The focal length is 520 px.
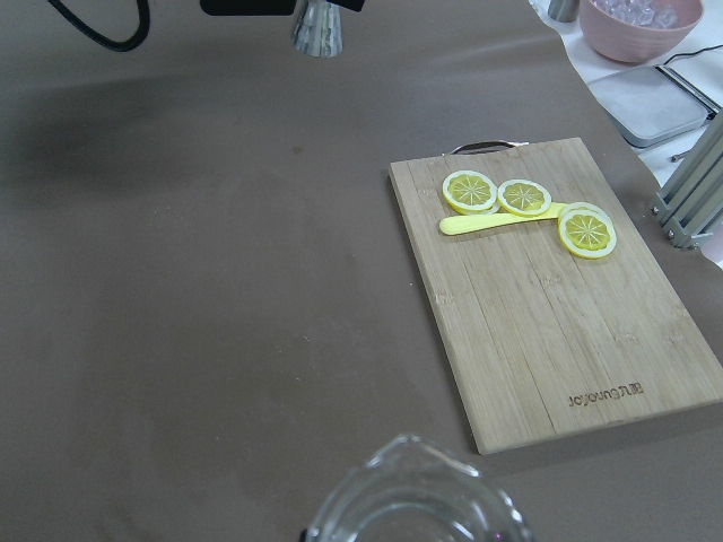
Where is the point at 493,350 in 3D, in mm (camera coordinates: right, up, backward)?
(118, -74, -475)

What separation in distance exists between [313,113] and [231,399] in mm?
379

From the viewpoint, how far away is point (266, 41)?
74.5cm

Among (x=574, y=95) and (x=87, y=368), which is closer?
(x=87, y=368)

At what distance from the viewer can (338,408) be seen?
45.6 cm

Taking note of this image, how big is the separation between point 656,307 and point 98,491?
0.521 metres

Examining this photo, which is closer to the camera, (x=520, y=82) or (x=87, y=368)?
(x=87, y=368)

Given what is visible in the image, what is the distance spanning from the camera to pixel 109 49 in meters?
0.722

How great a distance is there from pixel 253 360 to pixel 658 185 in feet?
1.629

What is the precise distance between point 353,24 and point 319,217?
1.213ft

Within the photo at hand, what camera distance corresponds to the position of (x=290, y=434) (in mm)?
442

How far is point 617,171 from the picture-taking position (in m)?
0.623

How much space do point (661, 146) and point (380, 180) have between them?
47.7 centimetres

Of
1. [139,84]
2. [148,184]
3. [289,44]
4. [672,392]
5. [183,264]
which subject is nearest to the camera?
[672,392]

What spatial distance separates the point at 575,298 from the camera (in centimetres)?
50.7

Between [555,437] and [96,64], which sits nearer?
[555,437]

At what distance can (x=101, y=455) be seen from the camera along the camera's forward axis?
42.7cm

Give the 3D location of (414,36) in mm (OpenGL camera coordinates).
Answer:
(75, 340, -764)

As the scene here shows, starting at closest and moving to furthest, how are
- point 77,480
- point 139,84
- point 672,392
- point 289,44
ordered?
point 77,480
point 672,392
point 139,84
point 289,44

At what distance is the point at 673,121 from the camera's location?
2.597ft

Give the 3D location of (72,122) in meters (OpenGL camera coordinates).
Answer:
(-0.356, 0.180, -0.640)

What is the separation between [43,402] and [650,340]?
1.791ft

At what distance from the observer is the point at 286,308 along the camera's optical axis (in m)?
0.508
